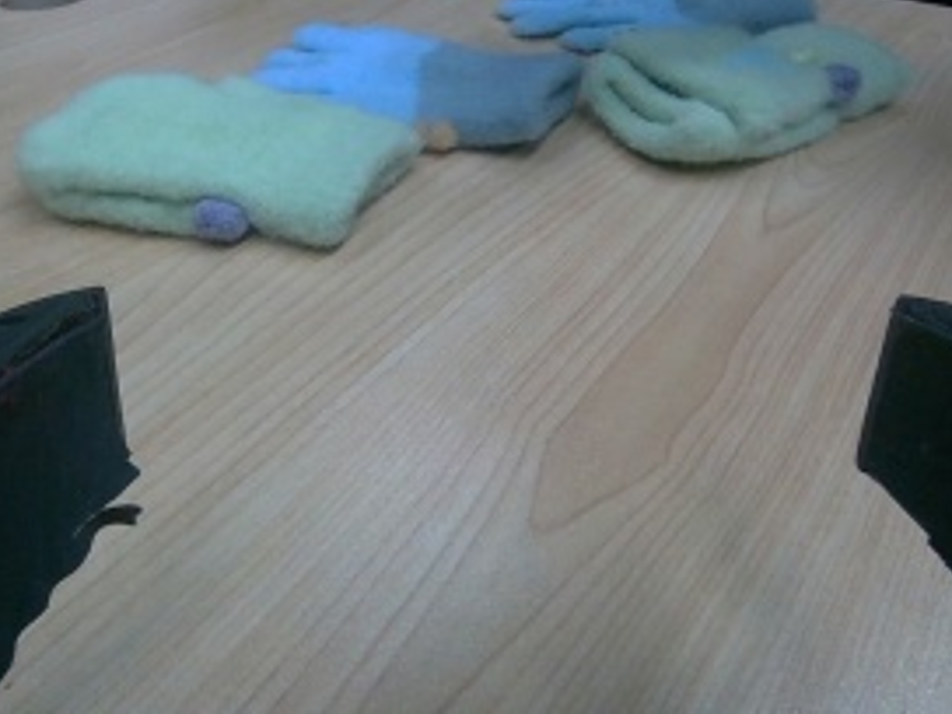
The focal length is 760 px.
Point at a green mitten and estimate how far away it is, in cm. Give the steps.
Pixel: (176, 155)
Edges: (23, 146), (403, 170)
Apparent span = √((403 - 23)² + (170 - 146)²) = 381 px
Actual span ≈ 11.5 cm
Distance = focal length · actual span / apparent span = 760 · 11.5 / 381 = 22.9 cm
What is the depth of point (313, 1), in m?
0.39
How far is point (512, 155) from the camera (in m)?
0.26
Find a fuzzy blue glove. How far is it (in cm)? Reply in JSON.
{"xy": [484, 99], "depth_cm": 26.3}
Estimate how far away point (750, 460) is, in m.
0.16
